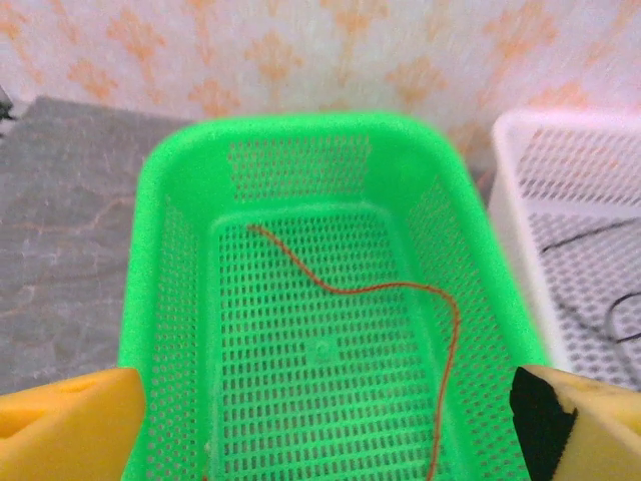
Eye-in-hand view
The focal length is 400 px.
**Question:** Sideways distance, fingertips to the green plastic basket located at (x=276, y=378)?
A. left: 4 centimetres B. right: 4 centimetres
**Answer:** A.

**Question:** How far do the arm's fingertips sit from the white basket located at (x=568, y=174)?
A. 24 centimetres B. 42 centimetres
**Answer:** B.

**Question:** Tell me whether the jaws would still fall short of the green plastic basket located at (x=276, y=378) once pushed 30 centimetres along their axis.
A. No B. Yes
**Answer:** A.

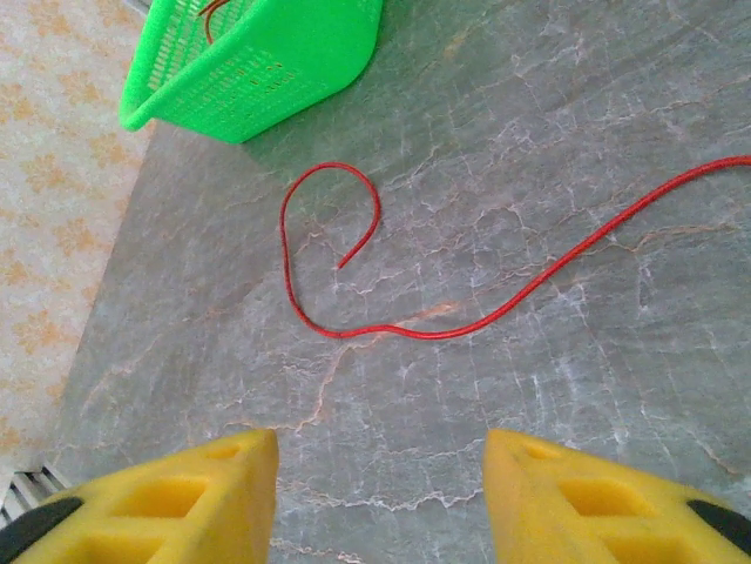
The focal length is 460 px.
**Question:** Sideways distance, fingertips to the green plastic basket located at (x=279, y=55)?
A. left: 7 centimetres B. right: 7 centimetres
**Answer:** A.

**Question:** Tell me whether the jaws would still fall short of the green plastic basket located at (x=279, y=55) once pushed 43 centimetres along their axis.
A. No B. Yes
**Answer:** A.

